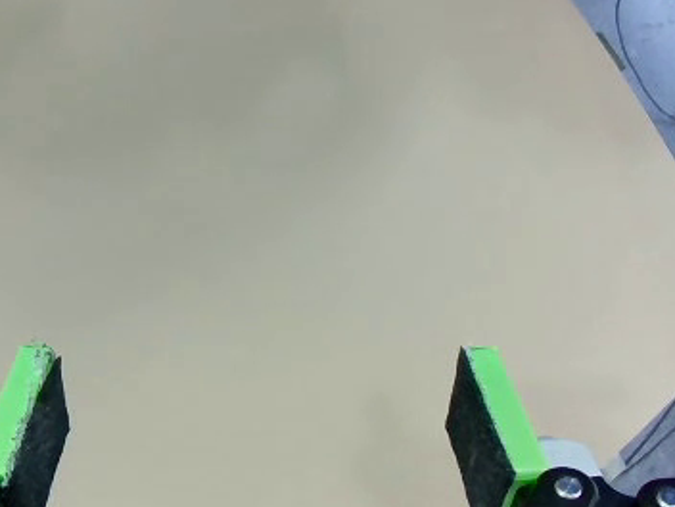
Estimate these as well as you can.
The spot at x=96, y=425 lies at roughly 15 inches from the camera.
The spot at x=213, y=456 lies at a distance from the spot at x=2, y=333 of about 6 inches.
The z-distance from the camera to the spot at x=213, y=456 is 16 inches.
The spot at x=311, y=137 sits 18 inches from the camera.
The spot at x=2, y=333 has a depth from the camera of 15 inches.
